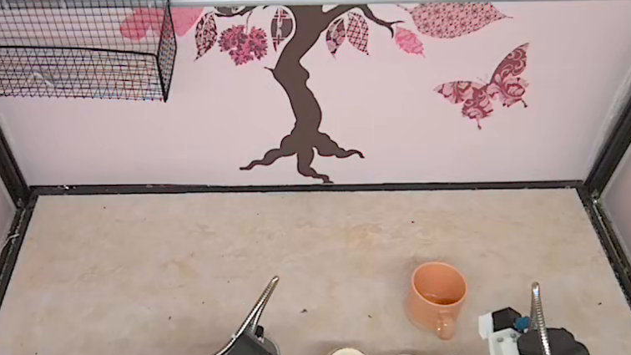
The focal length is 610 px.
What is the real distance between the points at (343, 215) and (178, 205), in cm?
33.0
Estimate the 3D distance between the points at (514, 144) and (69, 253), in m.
0.90
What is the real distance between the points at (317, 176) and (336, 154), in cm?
6.4
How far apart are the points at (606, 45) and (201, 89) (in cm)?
73.0
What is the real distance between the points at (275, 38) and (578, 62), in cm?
55.1
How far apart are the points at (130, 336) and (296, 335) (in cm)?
28.1
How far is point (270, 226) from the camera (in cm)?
118.0
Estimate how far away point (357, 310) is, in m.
1.05
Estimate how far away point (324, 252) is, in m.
1.13
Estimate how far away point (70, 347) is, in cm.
99.9
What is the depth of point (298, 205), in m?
1.22
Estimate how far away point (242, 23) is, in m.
1.02
